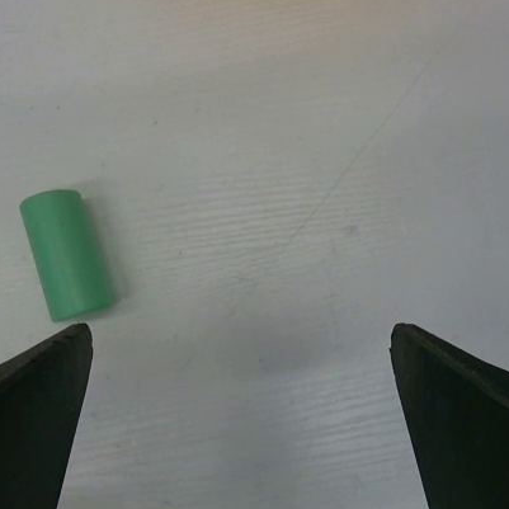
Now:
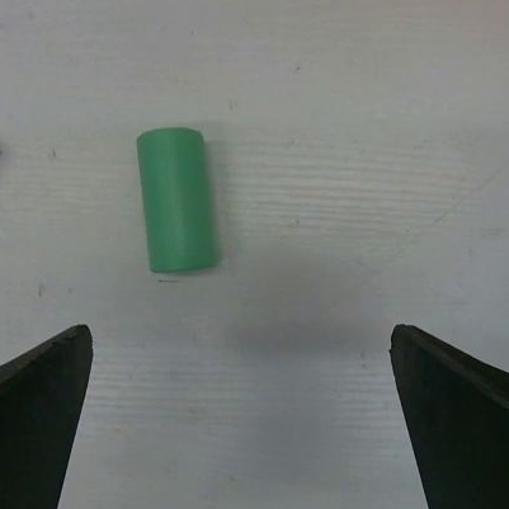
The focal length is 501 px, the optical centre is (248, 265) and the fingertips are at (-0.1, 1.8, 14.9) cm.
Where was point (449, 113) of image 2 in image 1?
[290, 137]
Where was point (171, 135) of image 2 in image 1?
[51, 197]
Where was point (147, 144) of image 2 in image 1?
[30, 208]
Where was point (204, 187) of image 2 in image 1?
[89, 237]
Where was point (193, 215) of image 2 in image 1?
[81, 263]
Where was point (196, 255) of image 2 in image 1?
[90, 298]
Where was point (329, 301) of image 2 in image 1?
[221, 318]
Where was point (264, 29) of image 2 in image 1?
[120, 95]
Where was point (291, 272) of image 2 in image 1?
[183, 298]
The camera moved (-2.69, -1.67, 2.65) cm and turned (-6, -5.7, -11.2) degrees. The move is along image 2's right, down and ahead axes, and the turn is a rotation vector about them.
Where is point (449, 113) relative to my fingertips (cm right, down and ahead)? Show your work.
Match in image 1: (290, 137)
Lens distortion: small
Without the rotation = (290, 137) rotated by (6, 5.7, 11.2) degrees = (373, 93)
Shift in x = 373 − 449 = -76 px
Pixels from centre = 373 − 248 = 125 px
Depth = (focal length × move right − pixels from centre × move ahead) / shift = (501 × (-2.69) − 125 × 2.65) / (-76) = (-1347.69 − 331.25) / (-76) = -1678.94 / (-76) = 22.1 cm
Right of the camera ≈ 9.0 cm
Down from the camera ≈ -6.8 cm
Offset = (right, down, depth) − fingertips = (9.0, -6.8, 22.1) − (-0.1, 1.8, 14.9) = (9.1, -8.6, 7.2) cm
Between the fingers? no
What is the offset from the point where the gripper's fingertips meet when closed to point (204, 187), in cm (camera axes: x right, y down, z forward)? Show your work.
Match in image 1: (89, 237)
Lens distortion: small
Without the rotation = (89, 237) rotated by (6, 5.7, 11.2) degrees = (154, 160)
Shift in x = 154 − 204 = -50 px
Pixels from centre = 154 − 248 = -94 px
Depth = (focal length × move right − pixels from centre × move ahead) / shift = (501 × (-2.69) − (-94) × 2.65) / (-50) = (-1347.69 − (-249.1)) / (-50) = -1098.59 / (-50) = 22.0 cm
Right of the camera = (x − centre x) × depth / focal length = (204 − 248) × 22.0 / 501 = -1.9 cm
Down from the camera = (y − centre y) × depth / focal length = (187 − 265) × 22.0 / 501 = -3.4 cm
Offset = (right, down, depth) − fingertips = (-1.9, -3.4, 22.0) − (-0.1, 1.8, 14.9) = (-1.8, -5.2, 7.1) cm
Between the fingers? no
